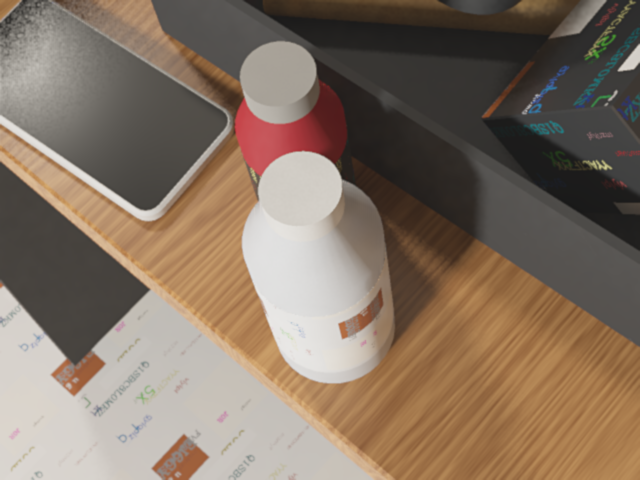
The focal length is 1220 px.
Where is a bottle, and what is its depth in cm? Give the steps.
Position in the image: (320, 269)
Edge pixels: (257, 291), (384, 242)
Apparent size = √((384 − 257)² + (291 − 242)²) = 136 px
True size ≈ 5.4 cm
Depth = focal length × true size / apparent size = 1220 × 5.4 / 136 = 48.4 cm
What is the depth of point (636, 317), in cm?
51.7
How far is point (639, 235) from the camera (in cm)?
55.9
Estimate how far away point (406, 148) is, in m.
0.54
